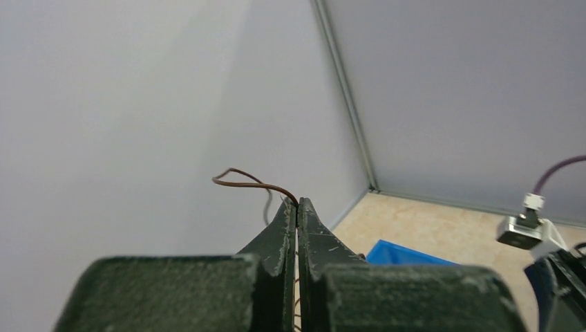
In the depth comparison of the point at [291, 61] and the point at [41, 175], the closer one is the point at [41, 175].
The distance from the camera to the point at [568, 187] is 27.6 in.
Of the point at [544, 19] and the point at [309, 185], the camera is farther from the point at [309, 185].
